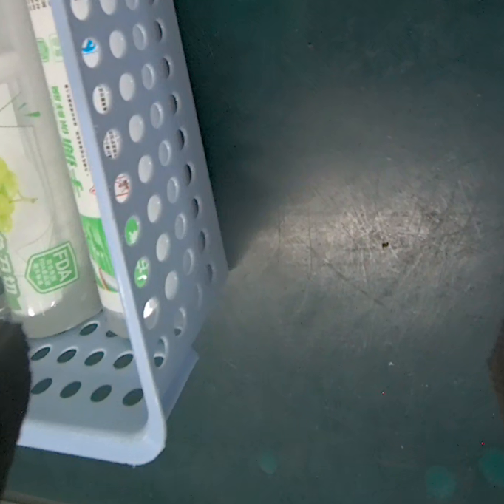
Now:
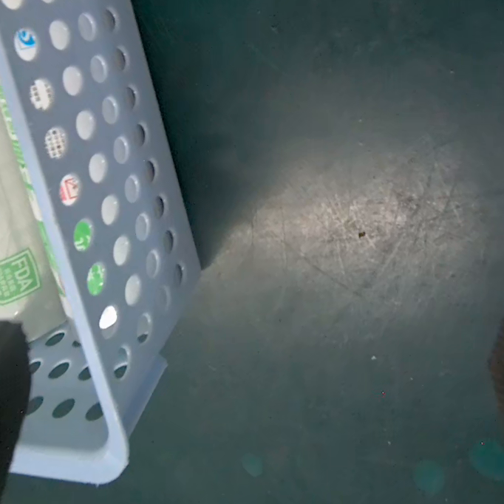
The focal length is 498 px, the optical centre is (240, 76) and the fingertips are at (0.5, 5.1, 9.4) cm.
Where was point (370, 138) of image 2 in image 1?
[398, 154]
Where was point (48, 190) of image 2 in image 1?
[107, 187]
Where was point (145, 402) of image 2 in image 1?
[179, 391]
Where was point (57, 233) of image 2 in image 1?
[113, 227]
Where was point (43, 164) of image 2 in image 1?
[104, 163]
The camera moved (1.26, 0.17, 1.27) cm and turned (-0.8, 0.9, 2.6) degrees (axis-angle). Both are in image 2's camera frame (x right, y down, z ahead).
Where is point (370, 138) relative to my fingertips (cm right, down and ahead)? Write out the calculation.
In image 1: (398, 154)
Lens distortion: small
Corrected for the turn = (398, 154) rotated by (0.8, -0.9, -2.6) degrees = (392, 140)
Disparity in x = 392 - 370 = 22 px
Pixels from centre = 392 - 240 = 152 px
Depth = (focal length * move right - pixels from centre * move ahead) / disparity = (498 * 1.26 - 152 * 1.27) / 22 = (627.48 - 193.04) / 22 = 434.44 / 22 = 19.7 cm
Right of the camera ≈ 5.1 cm
Down from the camera ≈ 2.3 cm
Offset = (right, down, depth) - fingertips = (5.1, 2.3, 19.7) - (0.5, 5.1, 9.4) = (4.6, -2.8, 10.3) cm
Is that point where the fingertips would close? no
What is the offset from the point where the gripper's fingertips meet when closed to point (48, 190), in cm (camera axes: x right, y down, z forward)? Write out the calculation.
In image 1: (107, 187)
Lens distortion: small
Corrected for the turn = (107, 187) rotated by (0.8, -0.9, -2.6) degrees = (104, 186)
Disparity in x = 104 - 48 = 56 px
Pixels from centre = 104 - 240 = -136 px
Depth = (focal length * move right - pixels from centre * move ahead) / disparity = (498 * 1.26 - (-136) * 1.27) / 56 = (627.48 - (-172.72)) / 56 = 800.2 / 56 = 14.3 cm
Right of the camera ≈ -5.5 cm
Down from the camera ≈ 3.1 cm
Offset = (right, down, depth) - fingertips = (-5.5, 3.1, 14.3) - (0.5, 5.1, 9.4) = (-6.0, -2.0, 4.9) cm
Is that point where the fingertips would close? no
